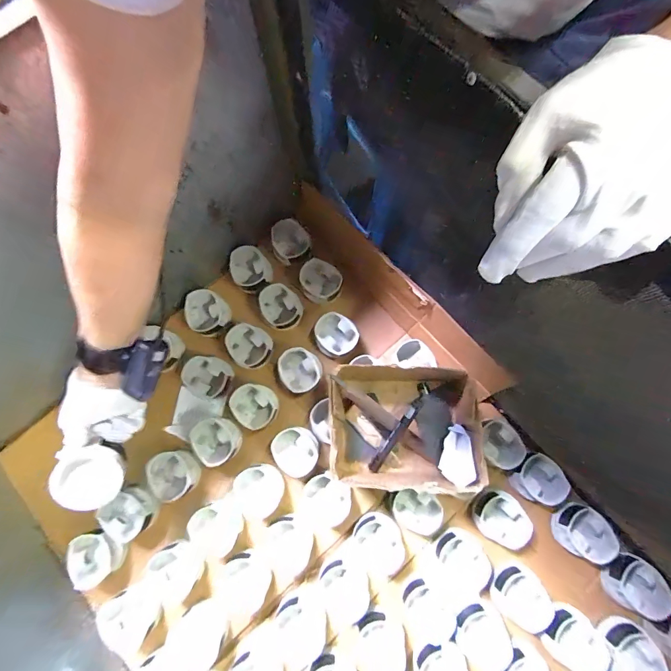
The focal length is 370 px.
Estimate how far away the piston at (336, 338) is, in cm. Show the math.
Edges: (334, 311), (334, 358)
True span ≈ 8.6 cm
Span in pixels = 358 - 311 = 47 px
Depth = focal length · true span / span in pixels = 370 · 8.6 / 47 = 67.7 cm
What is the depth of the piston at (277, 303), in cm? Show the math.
Edges: (280, 283), (280, 329)
True span ≈ 8.6 cm
Span in pixels = 329 - 283 = 46 px
Depth = focal length · true span / span in pixels = 370 · 8.6 / 46 = 69.2 cm
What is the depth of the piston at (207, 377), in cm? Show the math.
Edges: (180, 376), (233, 376)
True span ≈ 9.4 cm
Span in pixels = 233 - 180 = 53 px
Depth = focal length · true span / span in pixels = 370 · 9.4 / 53 = 65.6 cm
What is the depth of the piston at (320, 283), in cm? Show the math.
Edges: (317, 258), (317, 303)
True span ≈ 8.6 cm
Span in pixels = 303 - 258 = 45 px
Depth = focal length · true span / span in pixels = 370 · 8.6 / 45 = 70.7 cm
